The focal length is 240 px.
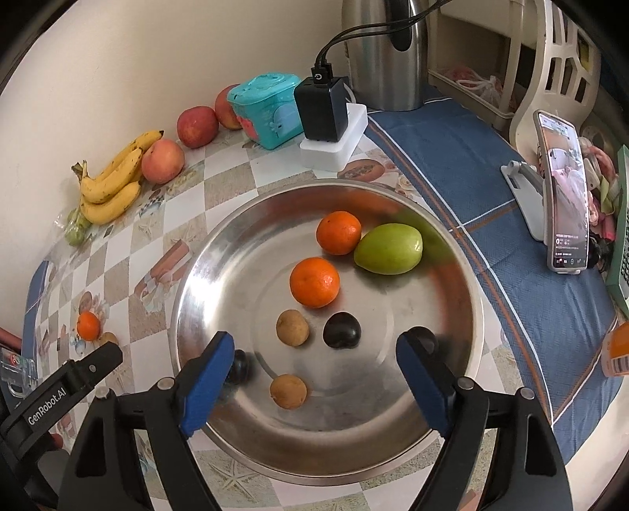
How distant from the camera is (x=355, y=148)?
0.853 ft

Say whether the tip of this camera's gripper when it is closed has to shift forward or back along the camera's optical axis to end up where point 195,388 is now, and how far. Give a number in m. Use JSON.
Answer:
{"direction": "back", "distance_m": 0.060}

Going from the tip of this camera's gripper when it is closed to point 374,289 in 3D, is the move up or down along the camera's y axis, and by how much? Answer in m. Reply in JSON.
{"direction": "up", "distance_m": 0.021}

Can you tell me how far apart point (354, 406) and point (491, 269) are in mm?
162

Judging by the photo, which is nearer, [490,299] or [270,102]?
[490,299]

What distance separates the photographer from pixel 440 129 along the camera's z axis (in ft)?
0.844

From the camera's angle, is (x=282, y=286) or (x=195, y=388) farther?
(x=282, y=286)

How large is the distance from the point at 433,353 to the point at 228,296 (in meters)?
0.172

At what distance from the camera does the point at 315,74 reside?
164 mm

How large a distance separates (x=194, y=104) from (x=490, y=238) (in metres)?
0.498

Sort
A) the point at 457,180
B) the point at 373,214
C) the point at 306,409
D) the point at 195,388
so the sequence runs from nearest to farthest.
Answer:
the point at 195,388
the point at 306,409
the point at 373,214
the point at 457,180

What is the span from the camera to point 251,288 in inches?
8.09

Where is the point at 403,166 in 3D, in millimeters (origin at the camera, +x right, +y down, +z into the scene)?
(99, -114, 235)

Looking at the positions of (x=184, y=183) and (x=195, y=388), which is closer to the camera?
(x=195, y=388)

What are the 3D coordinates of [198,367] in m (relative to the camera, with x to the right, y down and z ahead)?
(-0.044, 0.037, 0.080)

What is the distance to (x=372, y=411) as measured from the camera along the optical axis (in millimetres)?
147

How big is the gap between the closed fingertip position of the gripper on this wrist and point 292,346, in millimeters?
47

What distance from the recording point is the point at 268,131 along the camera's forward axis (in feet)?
0.845

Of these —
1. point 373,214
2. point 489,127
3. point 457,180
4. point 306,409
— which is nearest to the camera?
point 306,409

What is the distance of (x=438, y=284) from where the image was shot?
0.167 m

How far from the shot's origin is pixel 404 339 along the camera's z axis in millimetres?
101

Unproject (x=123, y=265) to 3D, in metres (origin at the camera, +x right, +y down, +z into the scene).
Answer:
(-0.259, -0.006, 0.254)

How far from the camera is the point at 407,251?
0.528 ft

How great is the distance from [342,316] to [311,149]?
0.174 m

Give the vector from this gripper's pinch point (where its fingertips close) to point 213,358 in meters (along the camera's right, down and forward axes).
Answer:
(-0.042, -0.001, -0.042)

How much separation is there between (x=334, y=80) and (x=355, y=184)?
0.358ft

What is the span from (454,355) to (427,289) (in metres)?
0.057
